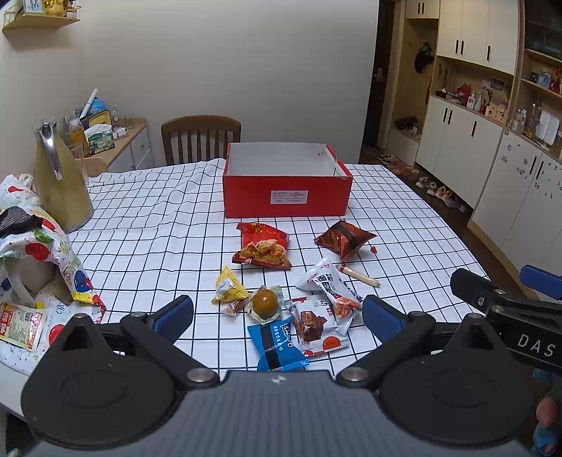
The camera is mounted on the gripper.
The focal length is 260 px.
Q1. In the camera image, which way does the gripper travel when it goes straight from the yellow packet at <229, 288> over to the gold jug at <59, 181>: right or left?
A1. left

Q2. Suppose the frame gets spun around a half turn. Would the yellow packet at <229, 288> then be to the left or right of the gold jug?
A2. left

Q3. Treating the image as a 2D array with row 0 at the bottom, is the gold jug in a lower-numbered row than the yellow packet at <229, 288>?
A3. no

